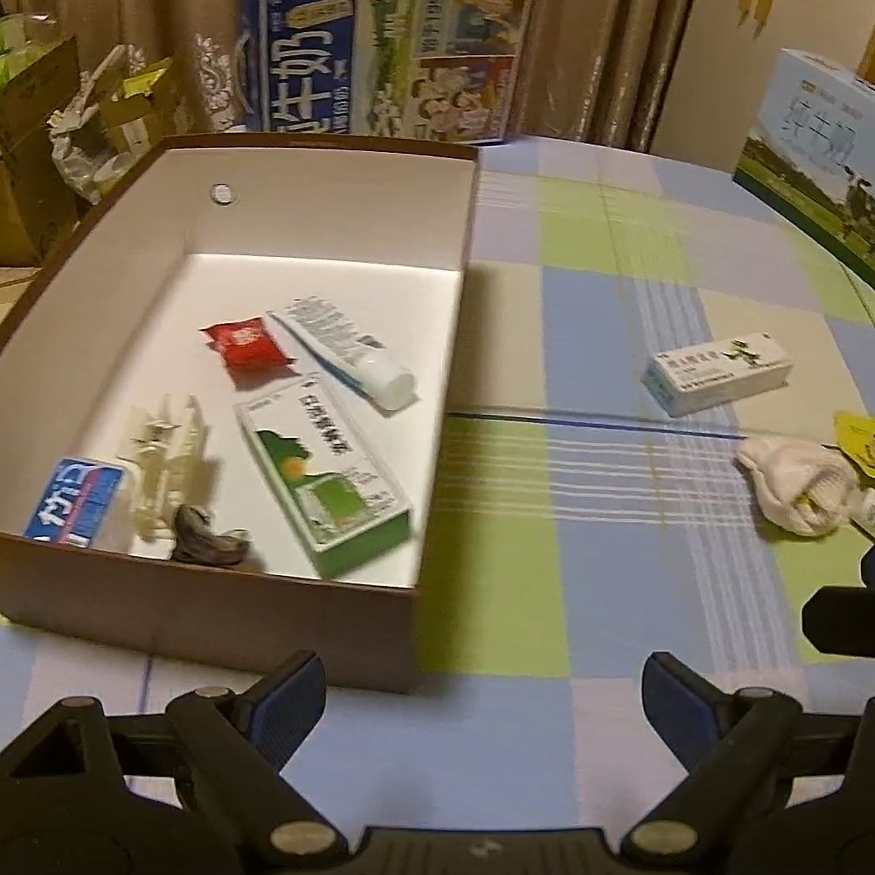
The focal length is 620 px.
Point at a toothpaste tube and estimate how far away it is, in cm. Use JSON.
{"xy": [343, 351], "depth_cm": 37.9}
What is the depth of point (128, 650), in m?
0.27
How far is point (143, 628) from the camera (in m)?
0.24
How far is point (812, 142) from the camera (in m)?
0.53
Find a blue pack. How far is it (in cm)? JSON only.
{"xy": [74, 501], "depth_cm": 28.1}
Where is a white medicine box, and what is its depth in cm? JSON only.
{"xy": [719, 371], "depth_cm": 40.8}
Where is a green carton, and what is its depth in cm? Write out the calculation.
Location: (323, 476)
Opposite edges: (279, 497), (367, 449)
Size in pixels = sqrt((367 - 279)**2 + (497 - 449)**2) = 100 px
True size ~ 5.4 cm
Depth = focal length * true size / size in pixels = 620 * 5.4 / 100 = 33.5 cm
